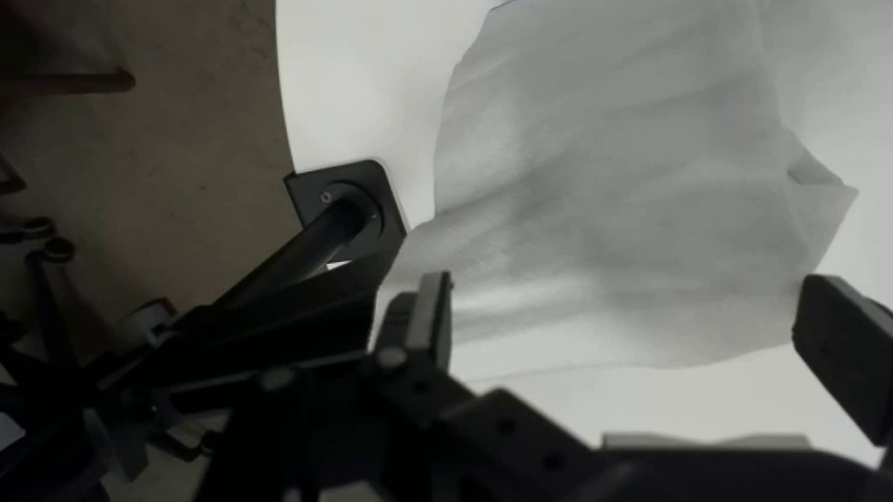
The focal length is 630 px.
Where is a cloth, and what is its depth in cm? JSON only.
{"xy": [622, 162], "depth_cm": 19.9}
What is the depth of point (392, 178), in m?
0.48
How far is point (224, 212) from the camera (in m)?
1.49
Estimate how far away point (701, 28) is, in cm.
22.5
